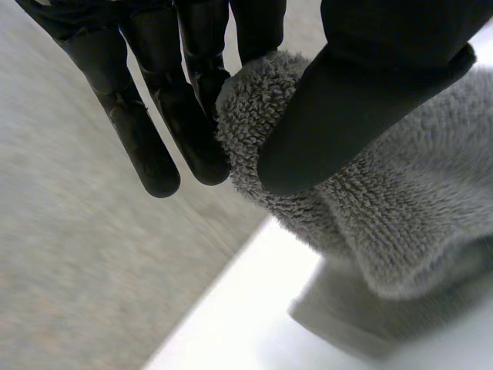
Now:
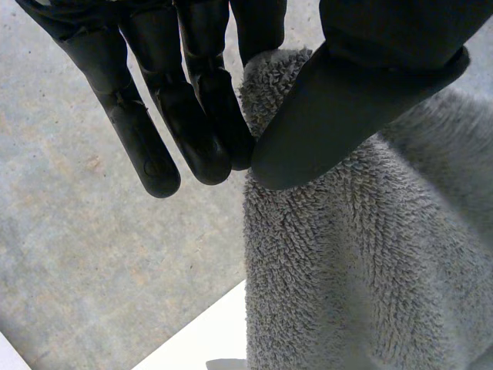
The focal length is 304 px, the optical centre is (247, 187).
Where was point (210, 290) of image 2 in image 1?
[153, 331]
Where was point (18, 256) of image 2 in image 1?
out of view
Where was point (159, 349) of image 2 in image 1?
out of view
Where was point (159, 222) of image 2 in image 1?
[69, 264]
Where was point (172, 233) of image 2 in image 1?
[89, 274]
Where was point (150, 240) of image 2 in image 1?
[60, 289]
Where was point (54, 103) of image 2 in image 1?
out of view
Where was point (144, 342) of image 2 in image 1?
out of view
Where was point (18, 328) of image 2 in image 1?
out of view
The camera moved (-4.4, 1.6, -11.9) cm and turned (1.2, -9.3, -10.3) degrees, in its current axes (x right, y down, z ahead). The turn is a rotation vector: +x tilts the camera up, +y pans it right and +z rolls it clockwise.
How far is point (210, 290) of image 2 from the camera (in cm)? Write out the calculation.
Match in image 1: (153, 331)
Lens distortion: small
Corrected for the turn = (153, 331) rotated by (-1.2, 9.3, 10.3) degrees = (180, 318)
Parallax in x = 180 - 210 = -30 px
Pixels from centre = 180 - 247 = -67 px
Depth = (focal length * move right - pixels from centre * move ahead) / parallax = (304 * (-4.4) - (-67) * (-11.9)) / (-30) = (-1337.6 - 797.3) / (-30) = -2134.9 / (-30) = 71.2 cm
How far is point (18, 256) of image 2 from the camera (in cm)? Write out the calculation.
Match in image 1: out of view, so can't triangulate
Depth ~ 61.5 cm
